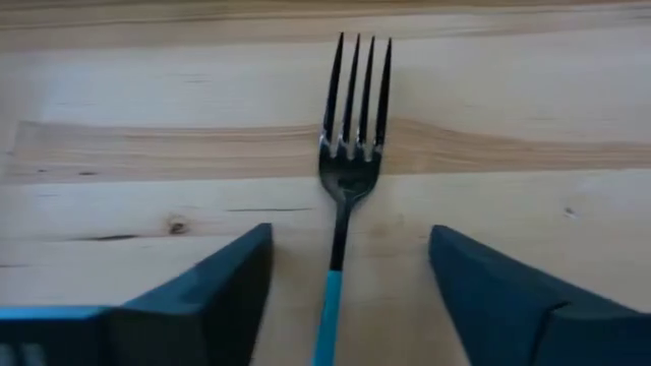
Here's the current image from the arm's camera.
Q: fingertip offset to the fork in gripper frame? Answer in a sentence. The hand-frame displacement from the fingertips to the fork is 0.3 centimeters to the left, 2.2 centimeters up and 0.9 centimeters forward.
